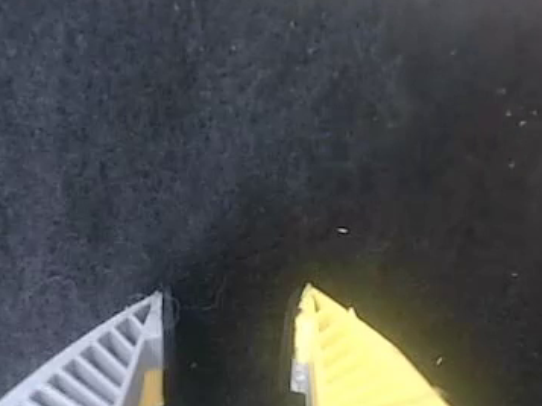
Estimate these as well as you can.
Operator: Find the depth of the point at (240, 399).
Robot: Approximately 10.4 cm.
Operator: Camera distance of the point at (100, 247)?
Robot: Approximately 9.9 cm.
Operator: The point at (425, 295) closer than 22 cm to the lens? Reply YES or NO.
Robot: YES.
Operator: Is the gap between the camera and the point at (240, 32) smaller than 4 cm? Reply YES or NO.
Robot: NO.
Operator: How far back from the lens is the point at (475, 88)?
Robot: Approximately 9.5 cm.
Operator: I'm checking: the point at (22, 149) further than 19 cm from the camera? Reply YES or NO.
Robot: NO.
